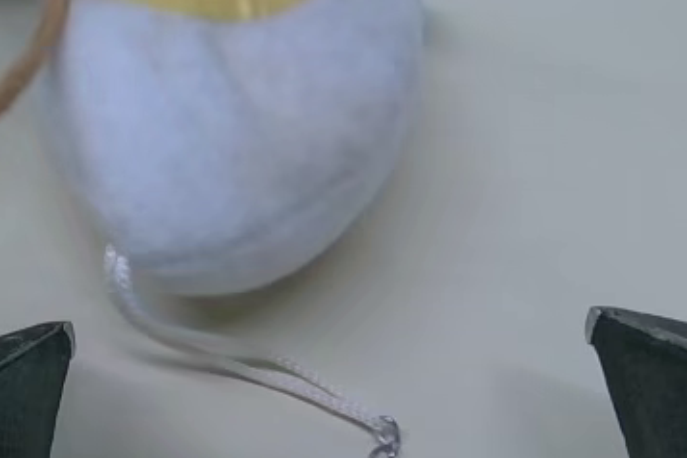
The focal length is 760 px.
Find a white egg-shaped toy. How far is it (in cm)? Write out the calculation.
Pixel: (233, 68)
Edge pixels: (53, 144), (388, 173)
Size in pixels = √((388 - 53)² + (173 - 144)²) = 336 px
Real size ≈ 5.1 cm
Depth = focal length × real size / size in pixels = 760 × 5.1 / 336 = 11.5 cm
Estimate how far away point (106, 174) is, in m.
0.105
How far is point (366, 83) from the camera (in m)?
0.113
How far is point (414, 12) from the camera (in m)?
0.129
